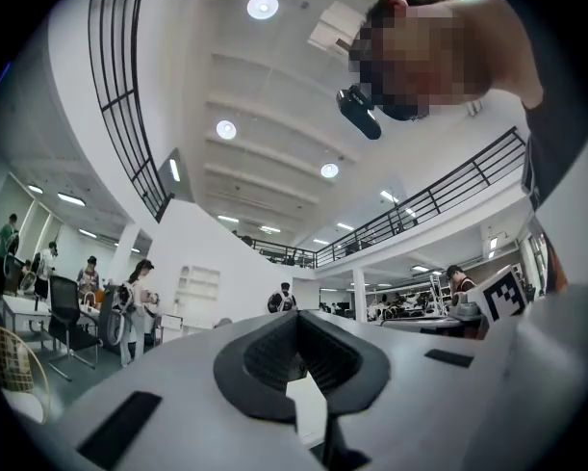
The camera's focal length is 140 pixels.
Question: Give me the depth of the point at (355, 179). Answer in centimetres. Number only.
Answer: 436.4

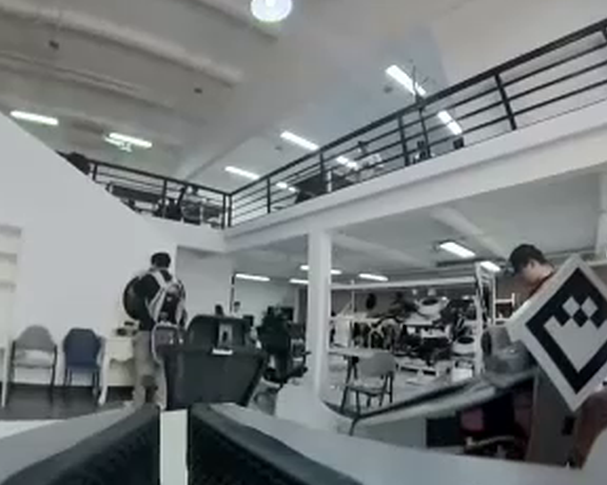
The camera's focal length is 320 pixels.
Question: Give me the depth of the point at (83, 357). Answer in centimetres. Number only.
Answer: 258.6

